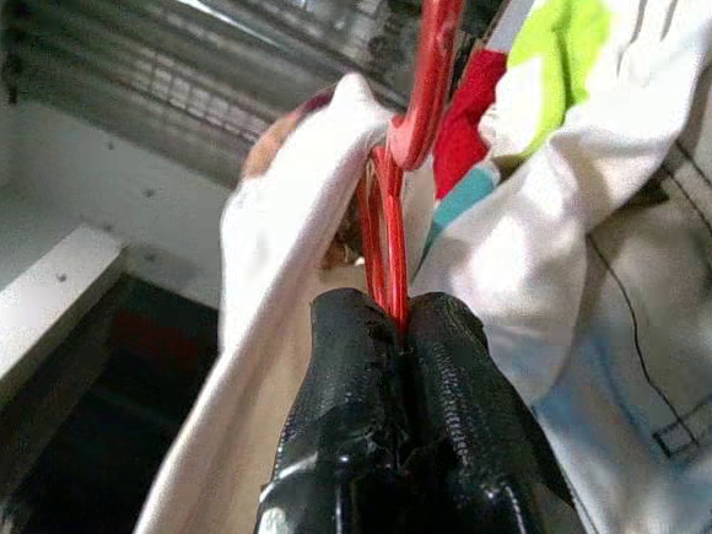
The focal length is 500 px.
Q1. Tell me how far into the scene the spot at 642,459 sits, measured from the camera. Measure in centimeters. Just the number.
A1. 12.5

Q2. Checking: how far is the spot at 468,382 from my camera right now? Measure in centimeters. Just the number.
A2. 6.6

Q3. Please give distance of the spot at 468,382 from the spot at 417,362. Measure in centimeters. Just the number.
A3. 1.1

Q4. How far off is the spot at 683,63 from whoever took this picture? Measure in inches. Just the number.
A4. 4.5

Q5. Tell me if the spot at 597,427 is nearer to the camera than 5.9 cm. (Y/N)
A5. N

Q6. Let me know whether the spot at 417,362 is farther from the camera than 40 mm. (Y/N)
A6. Y

